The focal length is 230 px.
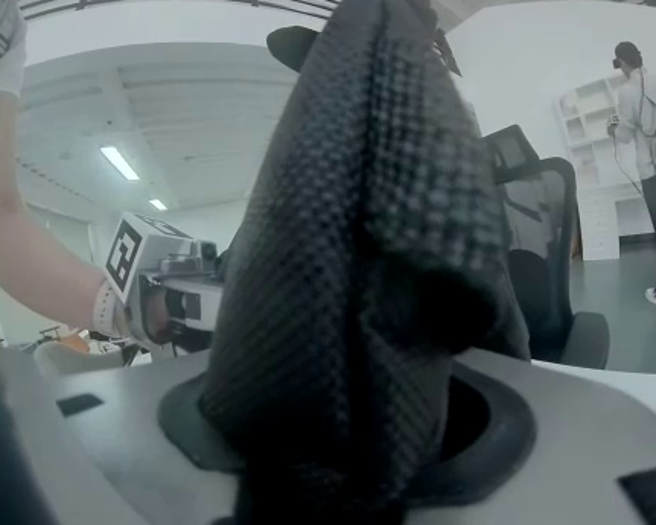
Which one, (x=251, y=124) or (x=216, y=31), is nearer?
(x=216, y=31)

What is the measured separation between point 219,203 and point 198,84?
427.3cm

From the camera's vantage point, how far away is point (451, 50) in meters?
2.30

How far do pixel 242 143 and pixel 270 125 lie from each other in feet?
2.01

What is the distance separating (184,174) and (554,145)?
18.256ft

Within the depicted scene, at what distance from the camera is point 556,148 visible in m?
1.70

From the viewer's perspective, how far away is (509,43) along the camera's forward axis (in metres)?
1.60

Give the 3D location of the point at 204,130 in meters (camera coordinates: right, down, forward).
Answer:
(-1.600, -1.596, 2.424)

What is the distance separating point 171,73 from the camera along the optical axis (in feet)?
4.36

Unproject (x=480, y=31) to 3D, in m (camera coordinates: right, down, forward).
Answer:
(2.148, -3.199, 1.814)

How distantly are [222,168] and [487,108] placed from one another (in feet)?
14.65

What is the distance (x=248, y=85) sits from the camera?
1.81 m

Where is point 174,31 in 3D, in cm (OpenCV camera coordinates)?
(-107.0, -143.1, 89.0)

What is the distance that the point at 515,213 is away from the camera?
587mm

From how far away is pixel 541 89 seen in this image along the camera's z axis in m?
1.57

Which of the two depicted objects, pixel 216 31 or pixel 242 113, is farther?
pixel 242 113

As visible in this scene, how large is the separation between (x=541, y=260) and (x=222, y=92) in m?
2.70

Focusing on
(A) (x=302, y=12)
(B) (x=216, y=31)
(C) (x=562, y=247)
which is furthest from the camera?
(A) (x=302, y=12)

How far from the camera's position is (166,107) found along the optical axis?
5.718 ft

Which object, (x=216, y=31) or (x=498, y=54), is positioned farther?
(x=498, y=54)

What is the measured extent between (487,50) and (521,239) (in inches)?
136.14

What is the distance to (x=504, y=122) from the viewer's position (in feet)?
7.05

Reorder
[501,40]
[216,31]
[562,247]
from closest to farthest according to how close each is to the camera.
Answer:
[562,247]
[216,31]
[501,40]
